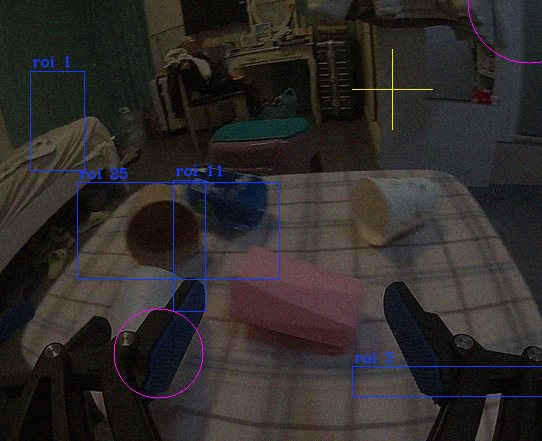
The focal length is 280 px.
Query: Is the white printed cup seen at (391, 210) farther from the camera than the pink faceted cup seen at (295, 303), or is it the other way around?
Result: That's the white printed cup.
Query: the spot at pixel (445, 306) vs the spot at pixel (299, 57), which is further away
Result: The spot at pixel (299, 57) lies farther out.
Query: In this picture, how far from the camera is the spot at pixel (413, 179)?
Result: Roughly 0.273 meters.
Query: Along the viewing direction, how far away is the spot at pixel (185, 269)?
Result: Estimated at 0.310 meters.
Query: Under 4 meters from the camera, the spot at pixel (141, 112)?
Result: yep
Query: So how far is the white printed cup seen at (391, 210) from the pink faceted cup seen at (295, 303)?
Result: Close to 0.129 meters.
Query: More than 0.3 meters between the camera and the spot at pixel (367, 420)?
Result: nope
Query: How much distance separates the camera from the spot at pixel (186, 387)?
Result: Roughly 0.191 meters.
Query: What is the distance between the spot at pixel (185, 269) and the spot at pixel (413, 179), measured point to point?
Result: They're about 0.274 meters apart.
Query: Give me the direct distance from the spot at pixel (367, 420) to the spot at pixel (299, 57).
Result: approx 2.340 meters
